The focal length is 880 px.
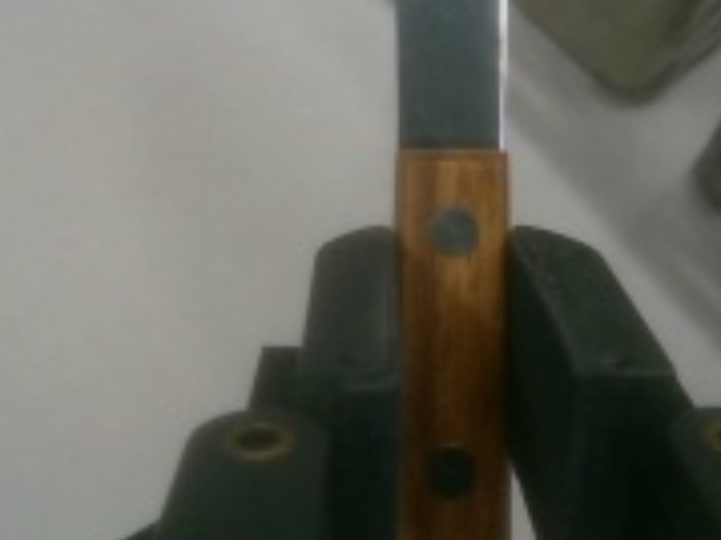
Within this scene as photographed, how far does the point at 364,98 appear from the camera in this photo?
23.3 cm

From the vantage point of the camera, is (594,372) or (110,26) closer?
(594,372)

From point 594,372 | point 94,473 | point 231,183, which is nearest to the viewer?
point 594,372

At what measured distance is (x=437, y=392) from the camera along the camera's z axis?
0.085m

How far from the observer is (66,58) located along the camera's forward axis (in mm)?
242

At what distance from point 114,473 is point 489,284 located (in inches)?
5.54

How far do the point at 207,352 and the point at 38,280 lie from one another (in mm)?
47

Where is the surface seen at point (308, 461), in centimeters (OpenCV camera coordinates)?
(-0.4, 1.4, 6.5)

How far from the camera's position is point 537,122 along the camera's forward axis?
227 millimetres

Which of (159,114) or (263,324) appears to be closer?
(263,324)

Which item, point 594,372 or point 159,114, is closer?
point 594,372

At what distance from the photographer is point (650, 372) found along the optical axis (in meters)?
0.069

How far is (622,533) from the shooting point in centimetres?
7.1

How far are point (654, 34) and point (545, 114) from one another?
3.7 cm

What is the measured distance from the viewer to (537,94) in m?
0.230

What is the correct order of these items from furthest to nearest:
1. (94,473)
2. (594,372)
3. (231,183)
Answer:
(231,183), (94,473), (594,372)

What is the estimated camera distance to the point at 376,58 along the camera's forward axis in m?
0.237

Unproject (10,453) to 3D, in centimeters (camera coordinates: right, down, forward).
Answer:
(-8.0, 4.2, 20.3)

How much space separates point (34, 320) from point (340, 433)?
163 mm

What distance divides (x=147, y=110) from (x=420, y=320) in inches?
6.65

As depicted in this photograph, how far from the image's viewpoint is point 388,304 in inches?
3.19

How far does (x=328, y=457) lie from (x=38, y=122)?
0.193m

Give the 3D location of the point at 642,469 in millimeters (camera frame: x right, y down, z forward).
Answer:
(22, 16, 70)
